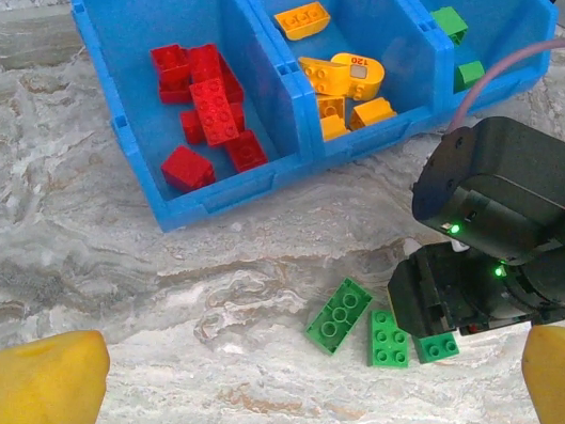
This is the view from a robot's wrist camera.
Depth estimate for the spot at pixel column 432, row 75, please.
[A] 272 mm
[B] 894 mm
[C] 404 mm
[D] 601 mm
[C] 404 mm
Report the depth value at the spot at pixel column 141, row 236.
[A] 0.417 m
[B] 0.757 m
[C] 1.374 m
[A] 0.417 m
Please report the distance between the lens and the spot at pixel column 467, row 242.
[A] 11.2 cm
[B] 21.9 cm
[B] 21.9 cm
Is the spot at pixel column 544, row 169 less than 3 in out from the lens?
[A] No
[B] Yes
[A] No
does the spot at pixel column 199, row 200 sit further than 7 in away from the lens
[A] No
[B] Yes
[B] Yes
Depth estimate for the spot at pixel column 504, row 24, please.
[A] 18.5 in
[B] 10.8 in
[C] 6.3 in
[A] 18.5 in
